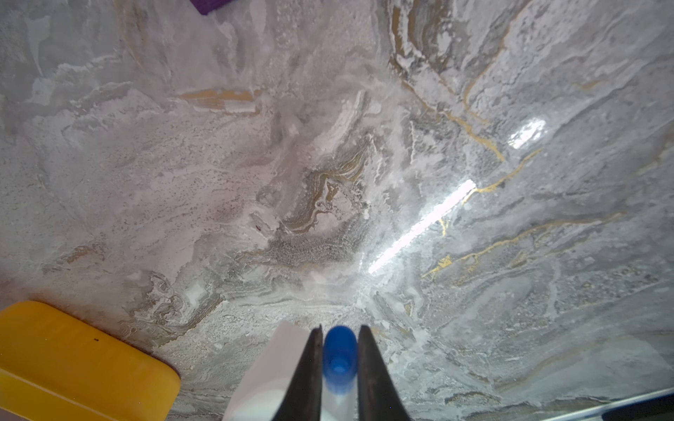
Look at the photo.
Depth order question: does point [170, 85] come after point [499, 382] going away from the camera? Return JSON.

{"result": false}

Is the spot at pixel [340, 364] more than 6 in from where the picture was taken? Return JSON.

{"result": false}

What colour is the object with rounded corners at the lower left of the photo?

Yellow

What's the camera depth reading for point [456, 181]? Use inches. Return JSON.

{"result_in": 5.6}

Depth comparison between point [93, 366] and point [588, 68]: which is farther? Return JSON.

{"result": "point [93, 366]"}

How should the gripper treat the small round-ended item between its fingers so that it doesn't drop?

Keep a gentle, steady grip

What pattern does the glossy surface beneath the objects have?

Veined marble

